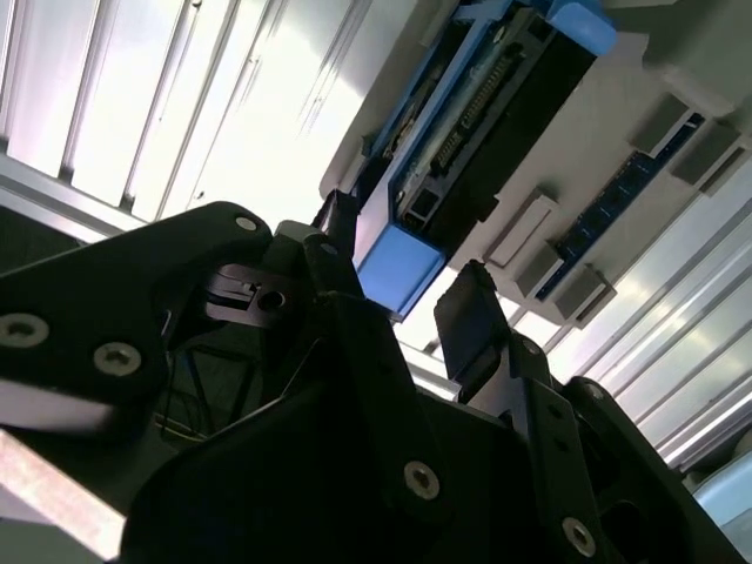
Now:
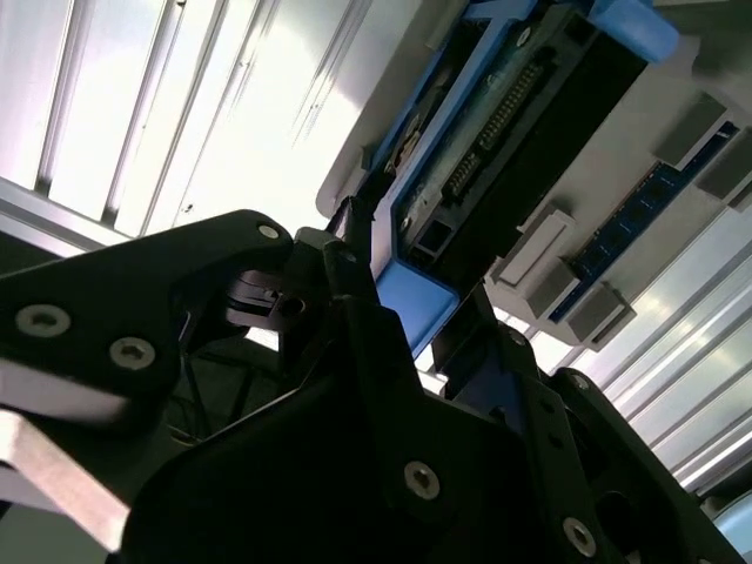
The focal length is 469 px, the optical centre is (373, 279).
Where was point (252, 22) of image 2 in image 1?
[261, 22]
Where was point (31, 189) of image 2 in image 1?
[55, 177]
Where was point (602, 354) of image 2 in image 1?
[587, 332]
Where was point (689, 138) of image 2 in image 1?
[661, 128]
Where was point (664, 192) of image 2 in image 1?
[639, 178]
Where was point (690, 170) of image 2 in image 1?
[662, 158]
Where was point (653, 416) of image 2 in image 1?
[637, 394]
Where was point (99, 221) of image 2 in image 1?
[117, 207]
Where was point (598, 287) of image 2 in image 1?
[582, 268]
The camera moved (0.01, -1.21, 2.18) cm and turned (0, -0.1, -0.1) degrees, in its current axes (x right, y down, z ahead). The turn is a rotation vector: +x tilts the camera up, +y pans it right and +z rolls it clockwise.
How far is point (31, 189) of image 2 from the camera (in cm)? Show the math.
In image 1: (55, 177)
Lens distortion: small
With the camera's turn undone = (55, 177) rotated by (0, 0.1, 0.1) degrees = (56, 177)
Parallax in x = 56 - 31 = 25 px
Pixels from centre = 56 - 373 = -317 px
Depth = (focal length * move right - pixels from centre * move ahead) / parallax = (469 * 0.01 - (-317) * 2.18) / 25 = (4.69 - (-691.06)) / 25 = 695.75 / 25 = 27.8 cm
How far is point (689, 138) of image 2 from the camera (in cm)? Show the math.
In image 1: (661, 128)
Lens distortion: small
With the camera's turn undone = (661, 128) rotated by (0, 0.1, 0.1) degrees = (662, 128)
Parallax in x = 662 - 689 = -27 px
Pixels from centre = 662 - 373 = 289 px
Depth = (focal length * move right - pixels from centre * move ahead) / parallax = (469 * 0.01 - 289 * 2.18) / (-27) = (4.69 - 630.02) / (-27) = -625.33 / (-27) = 23.2 cm
